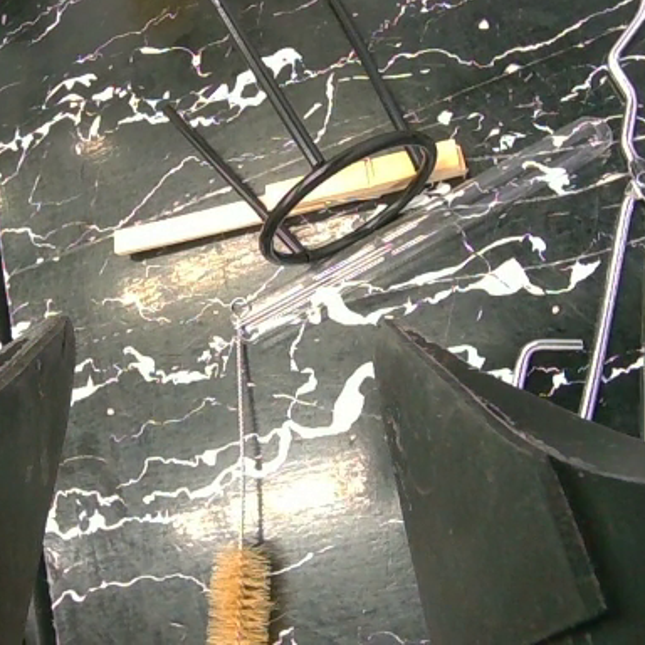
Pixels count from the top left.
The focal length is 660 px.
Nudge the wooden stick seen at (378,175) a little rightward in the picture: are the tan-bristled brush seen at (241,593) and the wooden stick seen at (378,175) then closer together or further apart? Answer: further apart
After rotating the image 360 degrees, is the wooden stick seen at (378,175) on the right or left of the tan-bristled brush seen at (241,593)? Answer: right
